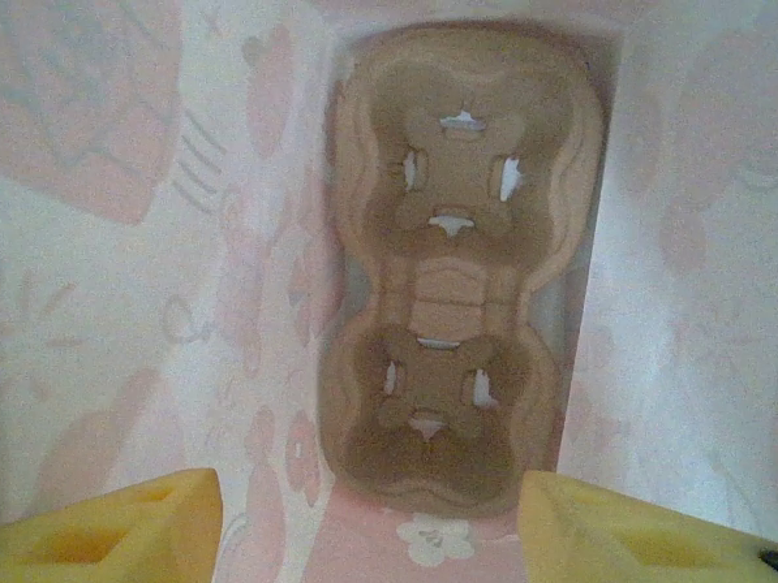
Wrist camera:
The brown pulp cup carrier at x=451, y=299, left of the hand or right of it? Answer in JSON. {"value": "right"}
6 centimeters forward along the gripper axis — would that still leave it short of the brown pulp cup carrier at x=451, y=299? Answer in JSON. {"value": true}
